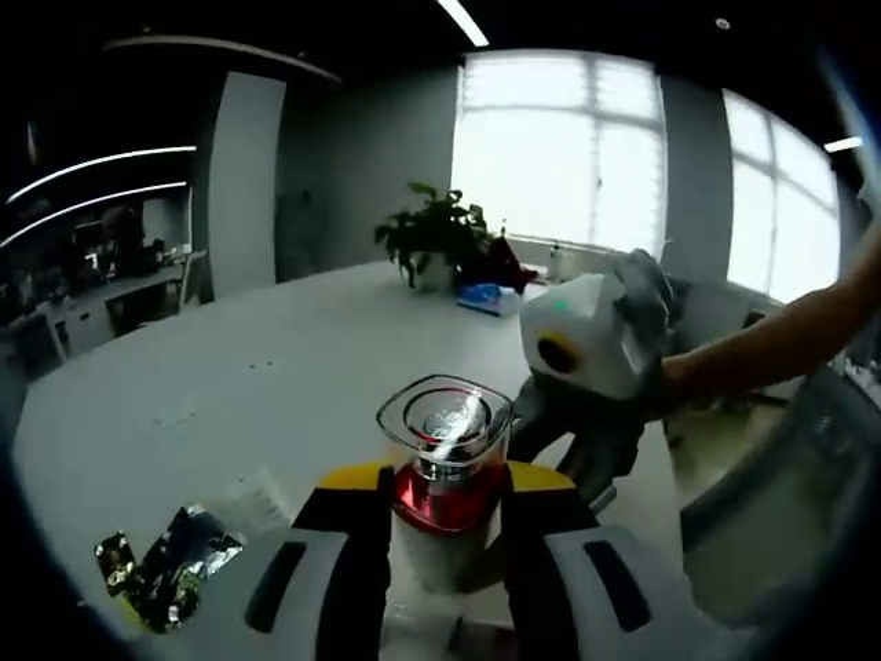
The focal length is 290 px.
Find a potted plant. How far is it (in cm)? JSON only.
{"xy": [438, 241], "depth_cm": 82.6}
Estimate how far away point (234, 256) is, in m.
2.065
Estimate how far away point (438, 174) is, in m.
2.259
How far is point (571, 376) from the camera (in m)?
0.134
